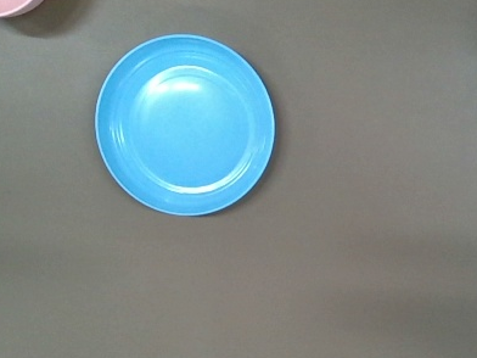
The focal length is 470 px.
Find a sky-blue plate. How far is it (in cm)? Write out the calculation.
Location: (185, 126)
Edges: (185, 34), (185, 216)
Apparent size = 216 - 34 = 182 px
Physical size ≈ 20.2 cm
Depth = focal length · physical size / apparent size = 470 · 20.2 / 182 = 52.2 cm
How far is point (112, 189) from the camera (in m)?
0.56
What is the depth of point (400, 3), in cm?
52.0
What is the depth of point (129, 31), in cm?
52.5
